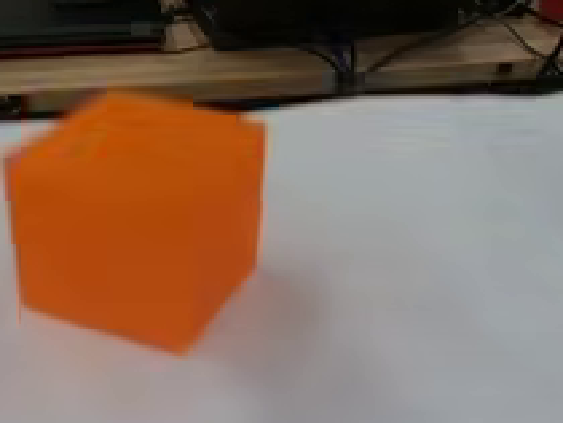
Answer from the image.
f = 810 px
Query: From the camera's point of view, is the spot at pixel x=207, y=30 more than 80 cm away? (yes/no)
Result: Yes.
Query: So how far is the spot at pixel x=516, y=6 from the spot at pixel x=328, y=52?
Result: 35.2 cm.
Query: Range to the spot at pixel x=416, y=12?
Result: 114.0 cm.
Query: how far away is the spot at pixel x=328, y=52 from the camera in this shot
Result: 108.9 cm.
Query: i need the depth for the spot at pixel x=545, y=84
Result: 113.1 cm.
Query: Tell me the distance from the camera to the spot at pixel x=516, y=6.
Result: 125.2 cm.
